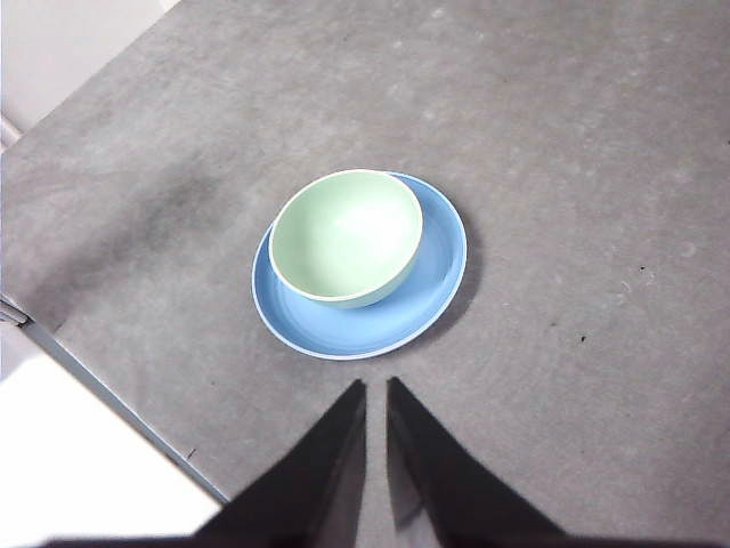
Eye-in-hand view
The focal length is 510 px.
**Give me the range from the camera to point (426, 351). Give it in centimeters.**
42.6

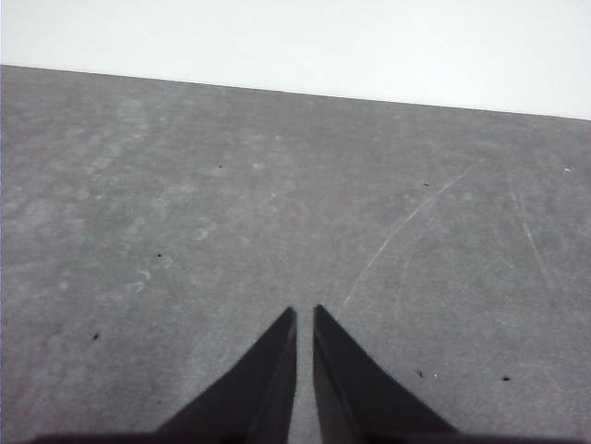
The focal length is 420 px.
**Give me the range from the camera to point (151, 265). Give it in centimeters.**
30.9

